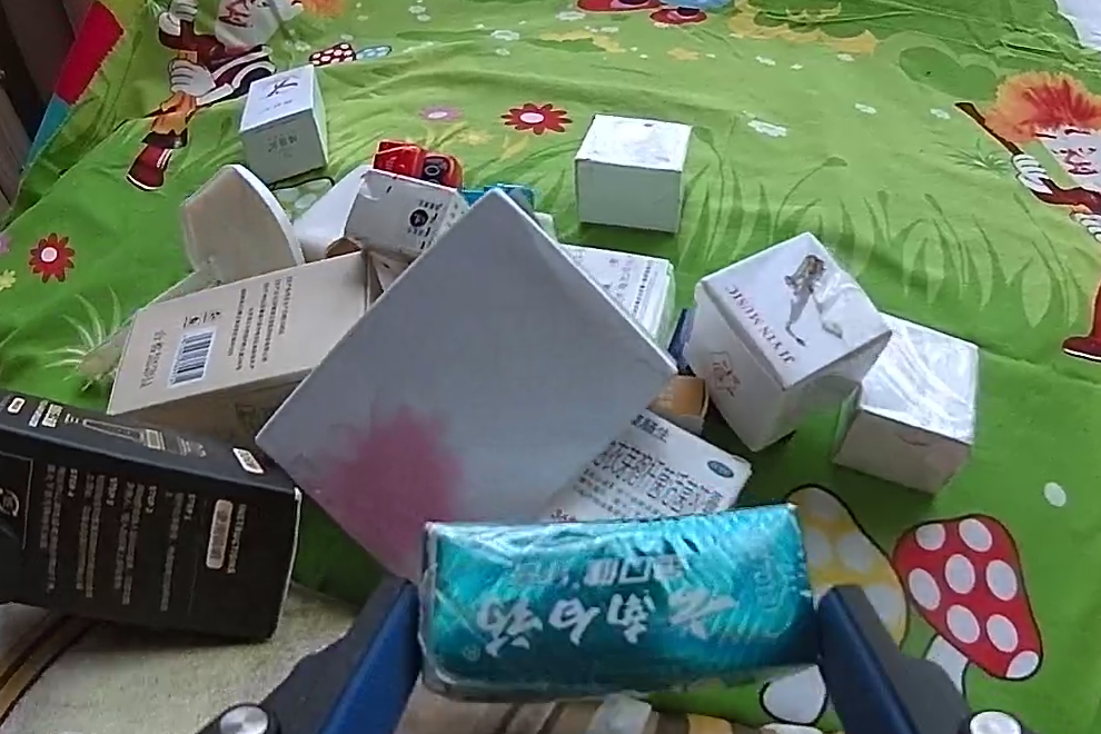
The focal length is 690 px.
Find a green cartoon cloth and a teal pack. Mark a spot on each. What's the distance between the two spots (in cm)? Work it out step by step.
Green cartoon cloth: at (1059, 406), depth ~ 23.7 cm
Teal pack: at (620, 601), depth ~ 11.3 cm
Gap across the image ~ 18.0 cm
Depth gap = 23.7 - 11.3 = 12.4 cm
Total distance = sqrt(gap across the image**2 + depth gap**2) = sqrt(18.0**2 + 12.4**2) = 21.9 cm
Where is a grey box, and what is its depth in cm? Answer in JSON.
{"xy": [469, 384], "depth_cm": 16.1}
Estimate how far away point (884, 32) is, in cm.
40.7
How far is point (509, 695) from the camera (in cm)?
11.0
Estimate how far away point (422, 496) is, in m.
0.16
